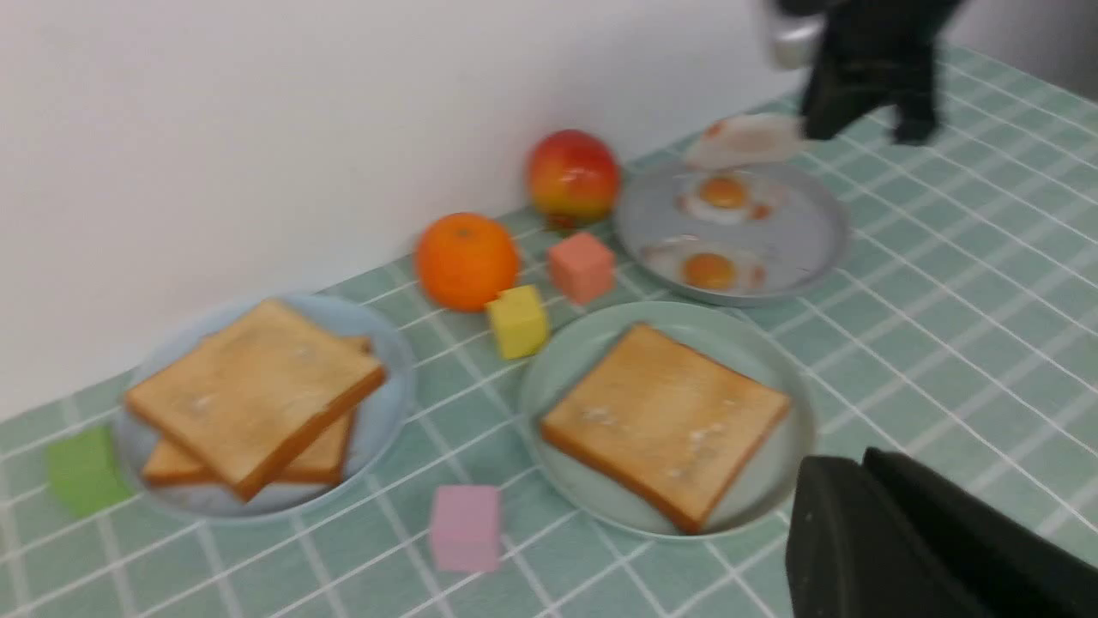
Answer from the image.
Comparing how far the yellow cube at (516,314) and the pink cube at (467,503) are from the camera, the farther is the yellow cube.
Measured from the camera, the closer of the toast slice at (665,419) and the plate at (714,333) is the toast slice.
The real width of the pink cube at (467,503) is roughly 3.6 cm.
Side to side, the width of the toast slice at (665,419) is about 11.4 cm.
